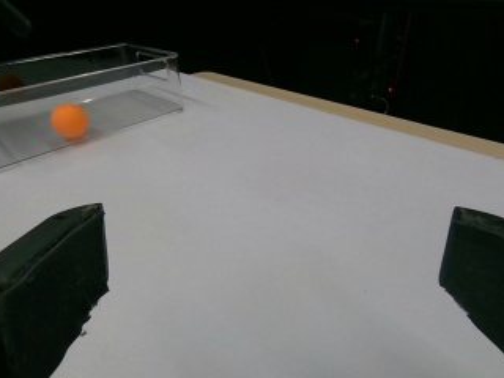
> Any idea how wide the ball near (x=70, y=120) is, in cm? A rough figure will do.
Approximately 4 centimeters
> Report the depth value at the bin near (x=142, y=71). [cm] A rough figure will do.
Approximately 43 centimeters
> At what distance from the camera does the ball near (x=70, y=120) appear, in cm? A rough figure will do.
Approximately 39 centimeters
